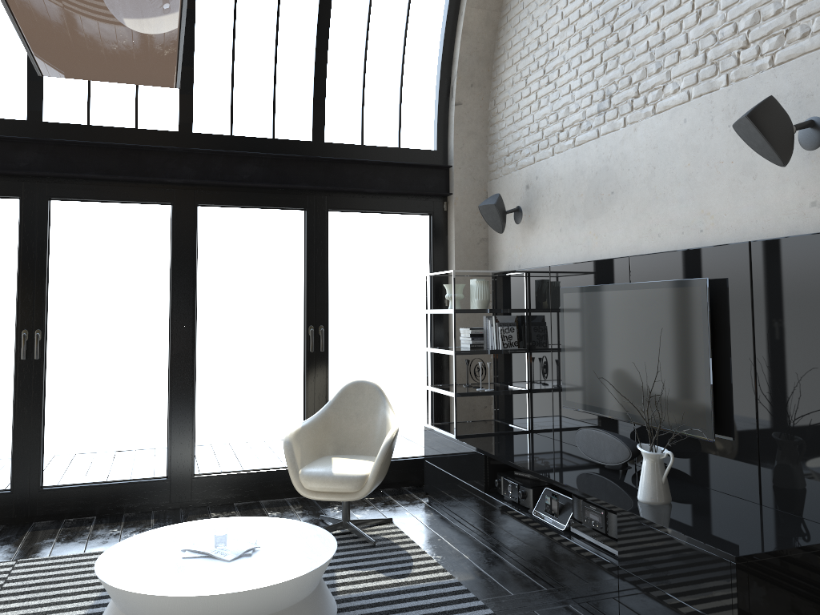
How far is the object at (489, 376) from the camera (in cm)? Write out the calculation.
Edges: (490, 362), (491, 390)
Physical size ≈ 20.3 cm
Apparent size = √((491 − 490)² + (390 − 362)²) = 28 px
Focal length ≈ 710 px
Distance from the camera = focal length × physical size ÷ apparent size = 710 × 20.3 ÷ 28 = 514.8 cm
